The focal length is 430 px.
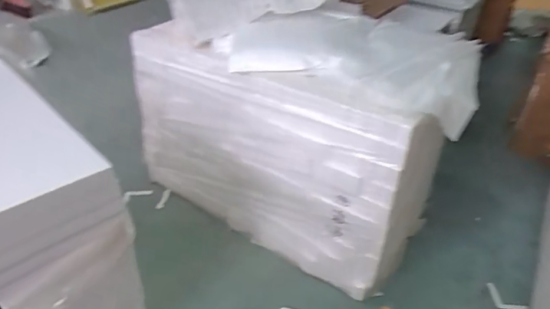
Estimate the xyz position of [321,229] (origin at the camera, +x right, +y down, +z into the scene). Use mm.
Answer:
(175, 281, 1611)

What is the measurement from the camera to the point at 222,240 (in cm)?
187.0

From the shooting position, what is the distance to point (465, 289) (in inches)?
69.19

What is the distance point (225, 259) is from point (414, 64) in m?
1.066

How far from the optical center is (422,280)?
1.839 metres

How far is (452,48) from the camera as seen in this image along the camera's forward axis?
1.595 metres

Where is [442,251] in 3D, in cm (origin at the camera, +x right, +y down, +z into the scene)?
(72.2, 42.1, 185.0)

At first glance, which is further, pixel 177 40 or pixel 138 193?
pixel 138 193

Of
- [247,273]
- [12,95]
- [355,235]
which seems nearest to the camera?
[12,95]

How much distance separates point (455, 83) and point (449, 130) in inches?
6.66

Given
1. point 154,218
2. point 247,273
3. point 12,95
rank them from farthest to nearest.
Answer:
point 154,218, point 247,273, point 12,95

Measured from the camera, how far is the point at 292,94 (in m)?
1.383

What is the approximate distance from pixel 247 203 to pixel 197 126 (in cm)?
38.3

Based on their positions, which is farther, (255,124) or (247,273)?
(247,273)

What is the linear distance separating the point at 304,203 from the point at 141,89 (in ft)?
2.613

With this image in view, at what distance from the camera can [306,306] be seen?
1.629 meters

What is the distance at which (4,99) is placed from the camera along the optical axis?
1.217m

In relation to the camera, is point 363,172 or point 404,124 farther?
point 363,172

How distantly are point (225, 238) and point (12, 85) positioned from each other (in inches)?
39.60

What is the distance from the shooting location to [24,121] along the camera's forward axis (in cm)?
120.1

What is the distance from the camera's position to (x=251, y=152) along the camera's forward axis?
5.408 feet

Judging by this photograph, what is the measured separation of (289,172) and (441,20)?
1.738 metres

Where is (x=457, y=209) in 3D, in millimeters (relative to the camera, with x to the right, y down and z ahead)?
(913, 276, 2140)
